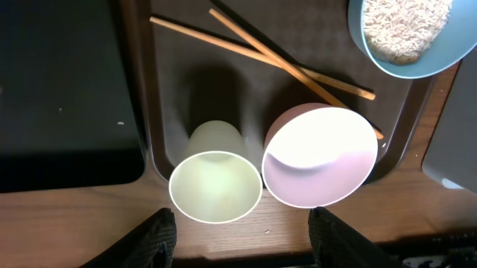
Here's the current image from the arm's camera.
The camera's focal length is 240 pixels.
Compared with panning left, does panning the camera right carry more or less chance of the rice near x=405, y=22 blocking the middle of the view?
Answer:
more
If a perception system reported the rice near x=405, y=22's side relative to the gripper in the camera view with left and right swapped by a bug, which side would it report, left or right?
Answer:
left
